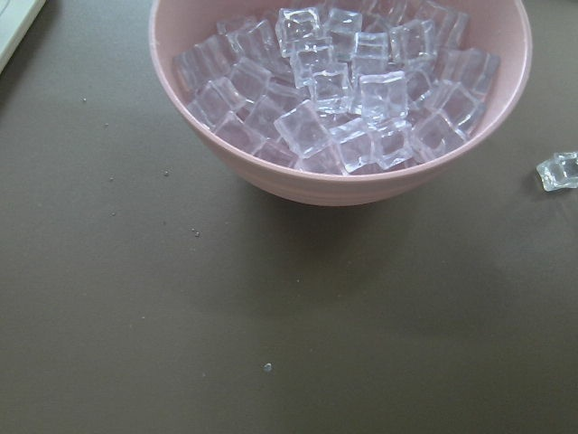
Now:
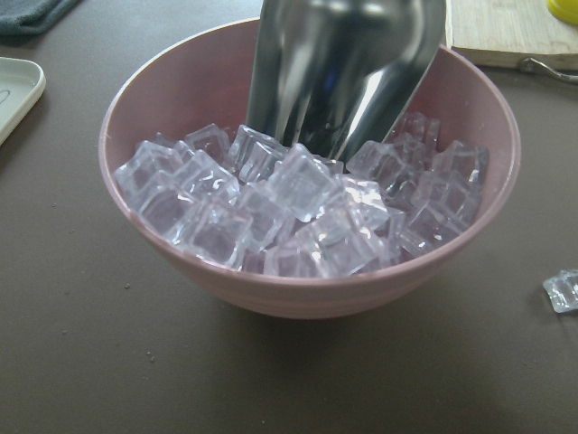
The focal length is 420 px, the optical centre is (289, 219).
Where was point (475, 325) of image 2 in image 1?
[478, 201]
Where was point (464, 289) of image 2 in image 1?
[470, 173]
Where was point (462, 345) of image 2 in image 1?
[466, 218]
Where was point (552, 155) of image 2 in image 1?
[555, 56]
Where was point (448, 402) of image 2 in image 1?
[453, 260]
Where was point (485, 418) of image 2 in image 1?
[482, 271]
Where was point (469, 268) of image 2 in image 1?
[475, 155]
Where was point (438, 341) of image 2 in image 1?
[446, 214]
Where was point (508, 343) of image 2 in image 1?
[504, 215]
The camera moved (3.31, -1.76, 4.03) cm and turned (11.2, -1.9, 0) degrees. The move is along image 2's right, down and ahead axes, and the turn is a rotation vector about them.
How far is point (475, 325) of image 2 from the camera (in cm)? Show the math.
Match in image 1: (478, 201)
Lens distortion: small
Corrected for the turn = (478, 201) rotated by (-11.2, 1.9, 0) degrees = (497, 284)
Shift in y = 284 - 325 = -41 px
Pixels from centre = 284 - 219 = 65 px
Depth = (focal length * move down - pixels from centre * move ahead) / shift = (420 * (-1.76) - 65 * 4.03) / (-41) = (-739.2 - 261.95) / (-41) = -1001.15 / (-41) = 24.4 cm
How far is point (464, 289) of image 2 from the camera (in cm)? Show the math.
Match in image 1: (470, 173)
Lens distortion: small
Corrected for the turn = (470, 173) rotated by (-11.2, 1.9, 0) degrees = (486, 255)
Shift in y = 255 - 289 = -34 px
Pixels from centre = 255 - 219 = 36 px
Depth = (focal length * move down - pixels from centre * move ahead) / shift = (420 * (-1.76) - 36 * 4.03) / (-34) = (-739.2 - 145.08) / (-34) = -884.28 / (-34) = 26.0 cm
